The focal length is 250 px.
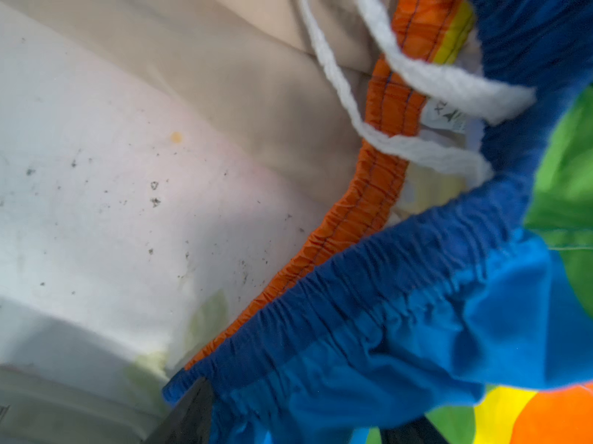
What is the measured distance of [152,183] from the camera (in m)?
0.10

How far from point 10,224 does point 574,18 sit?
0.18 m

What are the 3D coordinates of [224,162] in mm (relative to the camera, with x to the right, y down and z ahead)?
(-32, -24, 111)

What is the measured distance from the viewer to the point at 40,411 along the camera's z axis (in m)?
0.09

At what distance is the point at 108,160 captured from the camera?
99 millimetres

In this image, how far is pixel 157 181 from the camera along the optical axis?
0.341 feet

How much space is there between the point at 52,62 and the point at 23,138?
2.7 cm

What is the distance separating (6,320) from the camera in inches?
3.54

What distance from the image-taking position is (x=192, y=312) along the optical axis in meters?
0.11

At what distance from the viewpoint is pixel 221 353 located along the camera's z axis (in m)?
0.09

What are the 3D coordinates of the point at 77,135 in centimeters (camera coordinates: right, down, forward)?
(-8.3, -3.1, 9.5)

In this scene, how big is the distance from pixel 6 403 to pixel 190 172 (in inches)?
4.11

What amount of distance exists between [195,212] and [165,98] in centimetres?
4.4

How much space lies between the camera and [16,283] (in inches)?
3.57
